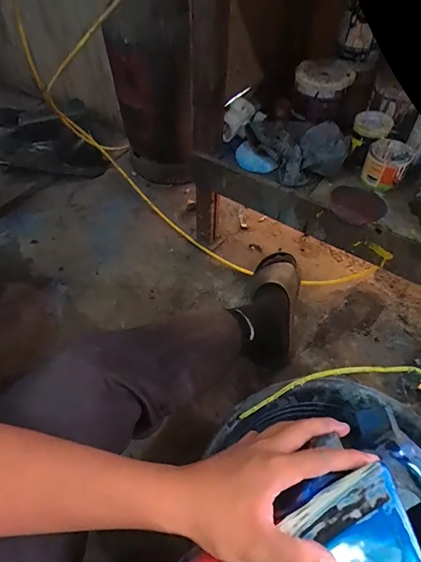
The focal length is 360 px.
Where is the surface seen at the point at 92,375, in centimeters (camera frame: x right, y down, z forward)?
(-13.0, 10.5, 39.9)

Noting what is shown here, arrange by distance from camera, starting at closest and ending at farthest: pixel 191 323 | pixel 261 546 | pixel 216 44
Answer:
pixel 261 546, pixel 191 323, pixel 216 44

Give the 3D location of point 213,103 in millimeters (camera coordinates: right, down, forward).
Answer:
(6, -337, 685)

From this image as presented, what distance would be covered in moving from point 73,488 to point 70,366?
14.5 cm

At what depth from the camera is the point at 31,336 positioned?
883 millimetres

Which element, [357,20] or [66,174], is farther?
[66,174]

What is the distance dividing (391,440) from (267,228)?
69.5 cm

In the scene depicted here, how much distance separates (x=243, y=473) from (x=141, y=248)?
0.71 meters

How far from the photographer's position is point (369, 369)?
0.40 meters

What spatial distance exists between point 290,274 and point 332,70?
0.40m

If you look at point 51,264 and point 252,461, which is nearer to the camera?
point 252,461

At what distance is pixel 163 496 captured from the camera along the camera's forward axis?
28.3 cm

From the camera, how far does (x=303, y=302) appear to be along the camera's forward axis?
2.780ft

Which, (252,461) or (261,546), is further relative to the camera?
(252,461)

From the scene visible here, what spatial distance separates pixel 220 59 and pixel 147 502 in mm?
655

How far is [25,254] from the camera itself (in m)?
0.97

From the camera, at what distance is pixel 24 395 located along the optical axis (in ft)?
1.26

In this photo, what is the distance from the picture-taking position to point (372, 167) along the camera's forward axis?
2.105 ft

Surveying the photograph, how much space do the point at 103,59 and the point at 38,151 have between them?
33.6cm

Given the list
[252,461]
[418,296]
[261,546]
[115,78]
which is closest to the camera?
[261,546]

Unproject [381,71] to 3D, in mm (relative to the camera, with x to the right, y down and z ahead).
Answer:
(325, -397, 683)

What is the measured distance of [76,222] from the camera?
40.55 inches

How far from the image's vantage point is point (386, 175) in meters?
0.62
